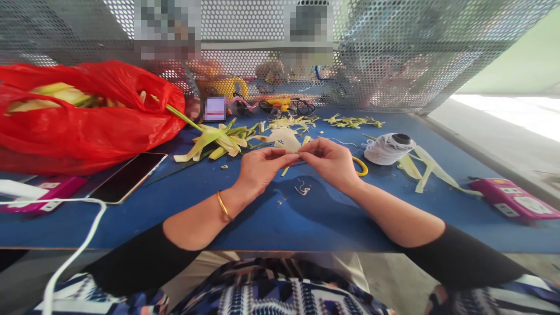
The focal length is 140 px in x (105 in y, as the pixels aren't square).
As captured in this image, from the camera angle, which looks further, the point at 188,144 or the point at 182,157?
the point at 188,144

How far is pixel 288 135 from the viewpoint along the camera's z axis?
0.225 meters

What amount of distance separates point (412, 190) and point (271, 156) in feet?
1.055

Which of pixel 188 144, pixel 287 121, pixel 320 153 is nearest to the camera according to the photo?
pixel 320 153

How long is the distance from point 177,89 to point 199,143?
0.209m

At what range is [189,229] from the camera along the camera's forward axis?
18.0 cm

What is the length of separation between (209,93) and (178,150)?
1.085 feet

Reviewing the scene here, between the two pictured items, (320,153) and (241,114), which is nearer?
(320,153)

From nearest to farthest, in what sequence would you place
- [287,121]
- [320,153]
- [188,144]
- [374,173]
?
[320,153] → [374,173] → [188,144] → [287,121]

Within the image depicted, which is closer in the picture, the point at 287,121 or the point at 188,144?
the point at 188,144

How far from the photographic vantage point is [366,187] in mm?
208

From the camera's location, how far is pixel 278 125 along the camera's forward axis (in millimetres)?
481

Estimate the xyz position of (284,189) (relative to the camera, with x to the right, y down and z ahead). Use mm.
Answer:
(19, 93, 299)

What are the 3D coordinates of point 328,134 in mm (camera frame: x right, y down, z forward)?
(172, -95, 453)

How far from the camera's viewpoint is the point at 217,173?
333mm

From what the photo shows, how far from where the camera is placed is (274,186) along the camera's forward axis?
0.991 ft

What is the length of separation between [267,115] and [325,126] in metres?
0.227

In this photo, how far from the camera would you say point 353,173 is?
21.3 centimetres

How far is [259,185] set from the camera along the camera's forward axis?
208 mm

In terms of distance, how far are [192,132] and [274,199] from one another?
40.3 centimetres

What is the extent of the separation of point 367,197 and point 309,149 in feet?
0.433

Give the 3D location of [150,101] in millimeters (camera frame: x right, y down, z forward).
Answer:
(-343, -201, 380)

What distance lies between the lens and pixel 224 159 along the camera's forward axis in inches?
14.46
